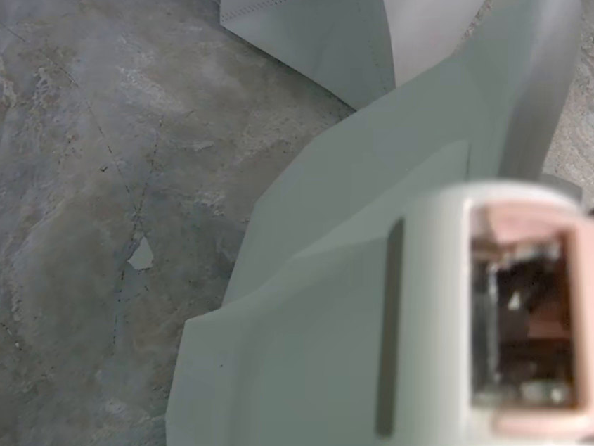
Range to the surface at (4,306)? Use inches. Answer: Estimated at 13.6 inches.
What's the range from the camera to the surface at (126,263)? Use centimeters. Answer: About 35.0 centimeters from the camera.
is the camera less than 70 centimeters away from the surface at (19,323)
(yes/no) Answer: yes
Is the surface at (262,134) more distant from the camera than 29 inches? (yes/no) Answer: no
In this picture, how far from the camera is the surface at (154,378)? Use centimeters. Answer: Close to 32.2 centimeters.
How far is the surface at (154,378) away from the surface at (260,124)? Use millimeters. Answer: Approximately 178 millimeters.
